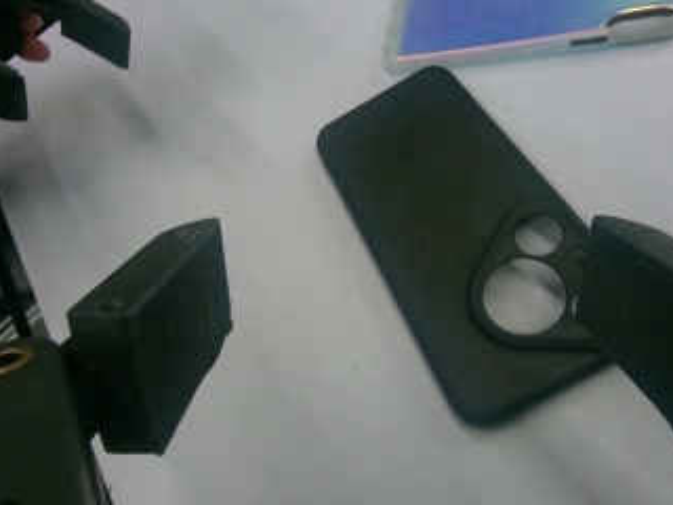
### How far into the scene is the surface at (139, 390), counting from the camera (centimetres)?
7.2

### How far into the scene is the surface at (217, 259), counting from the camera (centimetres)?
9.6

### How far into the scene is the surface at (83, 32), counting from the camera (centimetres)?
25.3

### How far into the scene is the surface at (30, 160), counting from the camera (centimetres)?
35.1

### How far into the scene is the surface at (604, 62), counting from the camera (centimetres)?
20.1

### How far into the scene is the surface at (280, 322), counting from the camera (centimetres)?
20.5

